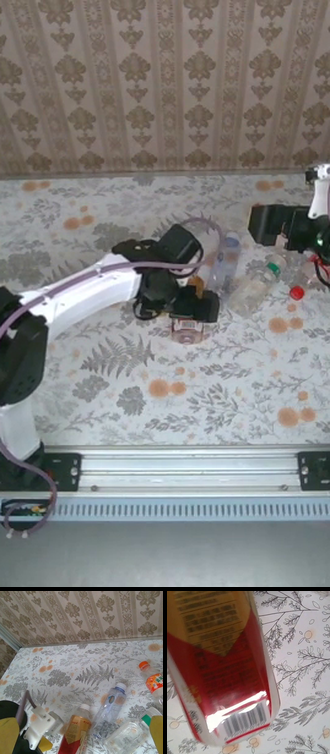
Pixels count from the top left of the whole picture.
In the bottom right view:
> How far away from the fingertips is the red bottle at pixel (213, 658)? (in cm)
4 cm
